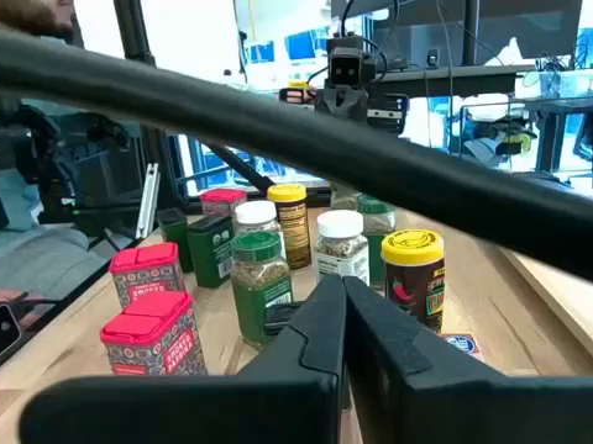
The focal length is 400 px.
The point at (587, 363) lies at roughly 31.5 cm from the camera.
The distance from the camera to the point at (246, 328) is 37.8 cm.
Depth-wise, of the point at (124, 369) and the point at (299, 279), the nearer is the point at (124, 369).
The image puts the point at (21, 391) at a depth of 35.4 cm.
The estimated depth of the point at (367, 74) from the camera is 56.9 cm.
